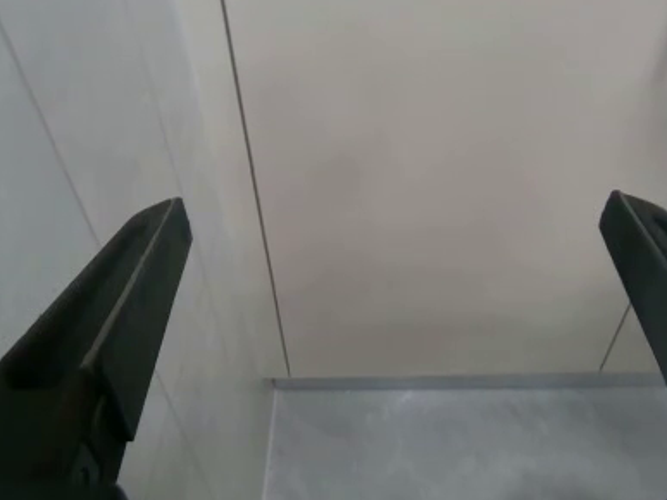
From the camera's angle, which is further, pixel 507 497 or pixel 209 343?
pixel 507 497

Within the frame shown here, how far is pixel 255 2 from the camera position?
432mm

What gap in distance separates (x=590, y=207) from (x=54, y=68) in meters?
0.482

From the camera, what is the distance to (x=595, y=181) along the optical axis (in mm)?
526

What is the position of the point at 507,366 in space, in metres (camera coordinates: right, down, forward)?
(0.237, 0.159, 0.754)

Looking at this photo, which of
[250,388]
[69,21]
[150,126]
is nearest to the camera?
[69,21]

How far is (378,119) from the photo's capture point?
0.495 metres

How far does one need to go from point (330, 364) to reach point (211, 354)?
26.9 cm

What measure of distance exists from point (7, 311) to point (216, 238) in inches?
12.70

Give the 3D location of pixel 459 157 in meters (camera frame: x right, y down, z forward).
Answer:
(0.117, -0.086, 0.517)

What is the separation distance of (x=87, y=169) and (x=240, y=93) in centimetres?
21.5

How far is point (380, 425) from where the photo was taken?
74.9cm

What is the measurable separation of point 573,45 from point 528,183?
138 millimetres

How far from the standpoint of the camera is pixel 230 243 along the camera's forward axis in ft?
1.985

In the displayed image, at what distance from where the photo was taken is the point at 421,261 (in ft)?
2.011

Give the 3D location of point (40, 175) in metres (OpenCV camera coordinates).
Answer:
(-0.134, -0.034, 0.258)

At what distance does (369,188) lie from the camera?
54.8 centimetres

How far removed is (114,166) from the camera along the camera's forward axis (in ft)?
1.094

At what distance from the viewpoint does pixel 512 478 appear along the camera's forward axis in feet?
2.299

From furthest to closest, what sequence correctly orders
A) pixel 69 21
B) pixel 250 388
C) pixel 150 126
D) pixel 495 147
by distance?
1. pixel 250 388
2. pixel 495 147
3. pixel 150 126
4. pixel 69 21

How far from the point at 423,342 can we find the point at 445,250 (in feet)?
0.539

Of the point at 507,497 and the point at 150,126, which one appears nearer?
the point at 150,126

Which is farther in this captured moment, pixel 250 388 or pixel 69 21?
pixel 250 388
